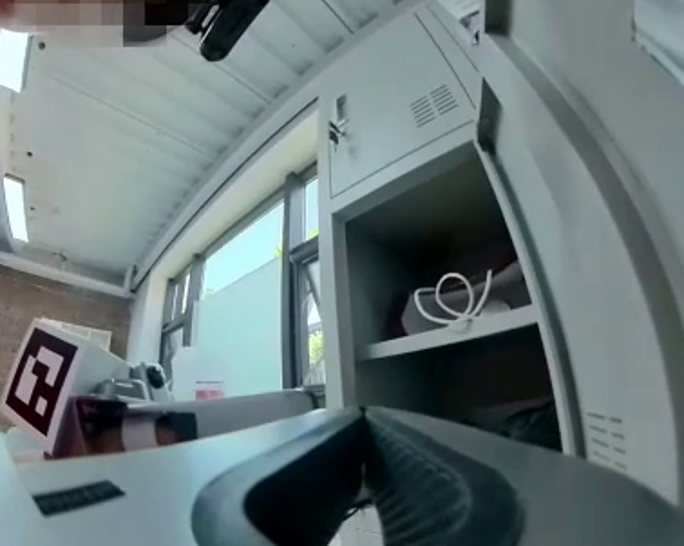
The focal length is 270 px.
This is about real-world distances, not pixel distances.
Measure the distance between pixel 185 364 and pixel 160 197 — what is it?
207.8 centimetres

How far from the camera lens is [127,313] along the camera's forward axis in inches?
145.35

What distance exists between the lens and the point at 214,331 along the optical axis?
2230 millimetres

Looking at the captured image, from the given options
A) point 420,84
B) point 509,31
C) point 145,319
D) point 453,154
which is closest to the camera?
point 509,31

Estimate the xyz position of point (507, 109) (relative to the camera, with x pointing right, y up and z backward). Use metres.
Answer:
(0.135, 0.136, -0.181)

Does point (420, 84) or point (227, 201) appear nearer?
point (420, 84)

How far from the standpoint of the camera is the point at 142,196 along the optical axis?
7.809 ft

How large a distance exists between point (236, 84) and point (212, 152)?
67.4 cm

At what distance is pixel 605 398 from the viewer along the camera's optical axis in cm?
12.8

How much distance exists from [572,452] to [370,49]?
2.483 ft

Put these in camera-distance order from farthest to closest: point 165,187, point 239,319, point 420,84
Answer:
1. point 165,187
2. point 239,319
3. point 420,84

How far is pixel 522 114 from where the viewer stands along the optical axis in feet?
0.524

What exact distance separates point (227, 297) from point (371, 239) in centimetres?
202.1

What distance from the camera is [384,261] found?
1.657ft

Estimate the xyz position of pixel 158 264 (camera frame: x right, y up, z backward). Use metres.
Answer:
(-2.299, 0.096, -3.118)

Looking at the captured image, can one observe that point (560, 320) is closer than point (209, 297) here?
Yes

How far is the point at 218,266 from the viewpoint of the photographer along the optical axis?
2.592 meters

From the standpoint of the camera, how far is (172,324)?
9.794 feet

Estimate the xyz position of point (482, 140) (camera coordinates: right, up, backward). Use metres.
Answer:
(0.164, 0.158, -0.279)

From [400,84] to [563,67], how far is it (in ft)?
1.196

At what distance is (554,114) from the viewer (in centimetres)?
12.1

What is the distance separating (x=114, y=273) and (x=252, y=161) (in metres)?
3.475

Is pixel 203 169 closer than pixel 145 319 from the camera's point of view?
Yes
